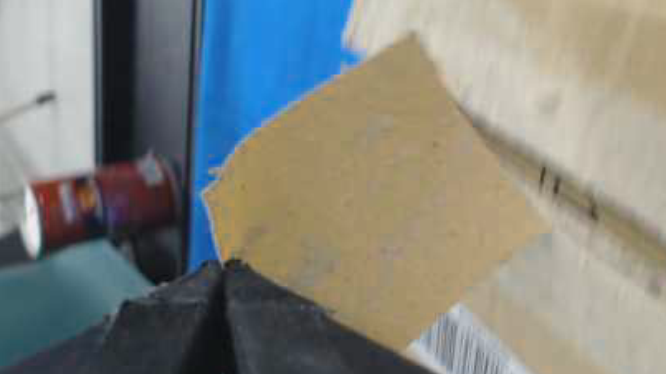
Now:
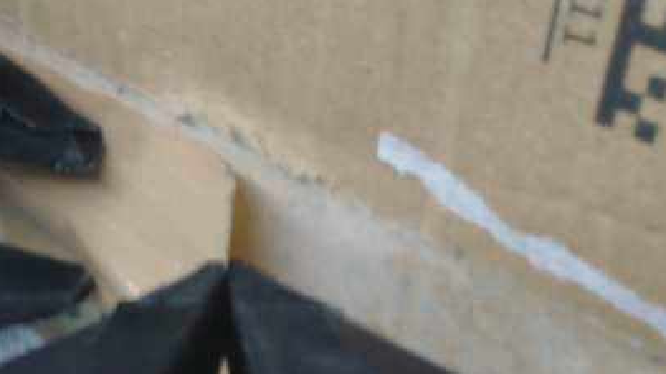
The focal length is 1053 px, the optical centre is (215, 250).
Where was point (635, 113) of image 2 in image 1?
out of view
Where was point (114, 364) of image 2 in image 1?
on the gripper
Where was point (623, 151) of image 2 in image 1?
out of view
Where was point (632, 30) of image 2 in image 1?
out of view
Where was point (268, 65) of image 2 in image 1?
out of view
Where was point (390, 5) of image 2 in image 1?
out of view
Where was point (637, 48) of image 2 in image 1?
out of view
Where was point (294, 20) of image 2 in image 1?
out of view
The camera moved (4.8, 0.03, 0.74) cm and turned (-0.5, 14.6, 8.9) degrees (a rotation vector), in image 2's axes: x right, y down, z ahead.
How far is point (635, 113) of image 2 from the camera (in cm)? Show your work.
Match in image 1: out of view, so can't triangulate
Depth ≈ 9.7 cm
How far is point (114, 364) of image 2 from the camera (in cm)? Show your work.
Match in image 1: it moves with the camera, so can't triangulate
Depth ≈ 9.0 cm
